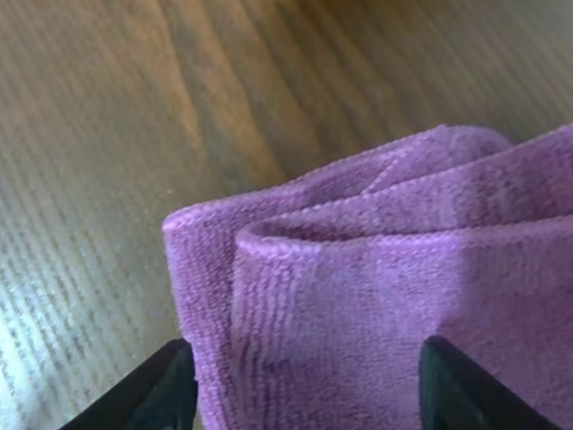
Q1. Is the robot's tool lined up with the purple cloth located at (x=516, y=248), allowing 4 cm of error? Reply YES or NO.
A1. NO

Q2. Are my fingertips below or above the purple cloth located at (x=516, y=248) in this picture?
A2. below

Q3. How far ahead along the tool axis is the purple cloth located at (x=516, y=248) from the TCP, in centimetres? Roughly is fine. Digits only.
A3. 4

